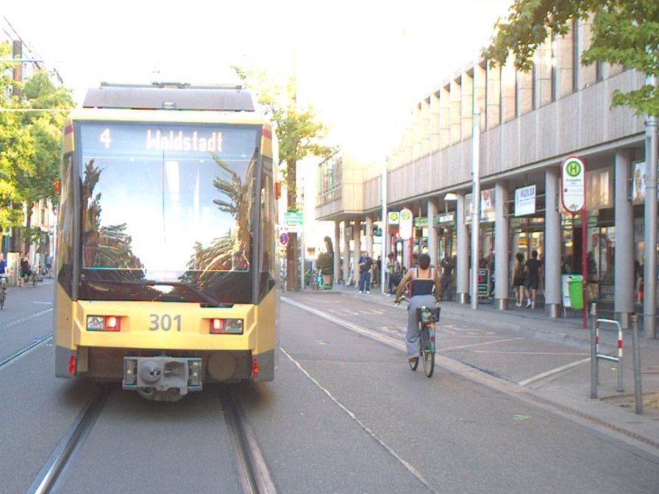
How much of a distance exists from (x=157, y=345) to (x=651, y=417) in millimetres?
5396

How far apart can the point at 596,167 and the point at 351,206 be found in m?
30.4

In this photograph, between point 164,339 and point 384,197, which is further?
point 384,197

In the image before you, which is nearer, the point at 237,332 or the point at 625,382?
the point at 237,332

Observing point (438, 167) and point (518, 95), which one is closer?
point (518, 95)

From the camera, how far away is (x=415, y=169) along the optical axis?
49155mm

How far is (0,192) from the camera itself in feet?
187

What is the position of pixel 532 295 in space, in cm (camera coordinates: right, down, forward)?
(650, 149, 3926)

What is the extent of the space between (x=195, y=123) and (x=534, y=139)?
864 inches

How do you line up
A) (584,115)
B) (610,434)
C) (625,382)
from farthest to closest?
(584,115), (625,382), (610,434)

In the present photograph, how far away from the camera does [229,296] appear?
11458 millimetres

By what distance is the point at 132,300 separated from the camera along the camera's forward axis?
11335mm

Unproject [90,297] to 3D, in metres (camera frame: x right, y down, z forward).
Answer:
(-2.33, 0.47, 11.41)

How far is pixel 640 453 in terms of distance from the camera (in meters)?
10.7

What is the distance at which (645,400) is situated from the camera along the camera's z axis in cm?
1507

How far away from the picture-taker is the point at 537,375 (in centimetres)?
1746

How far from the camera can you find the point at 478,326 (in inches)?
1151

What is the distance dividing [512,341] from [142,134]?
13732mm

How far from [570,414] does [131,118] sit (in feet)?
18.8

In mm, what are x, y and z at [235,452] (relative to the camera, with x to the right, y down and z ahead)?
(-745, 1552, 9377)

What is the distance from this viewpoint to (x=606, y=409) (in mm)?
13665

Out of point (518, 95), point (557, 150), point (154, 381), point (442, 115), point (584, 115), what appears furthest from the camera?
point (442, 115)

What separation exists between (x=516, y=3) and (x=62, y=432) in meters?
8.66
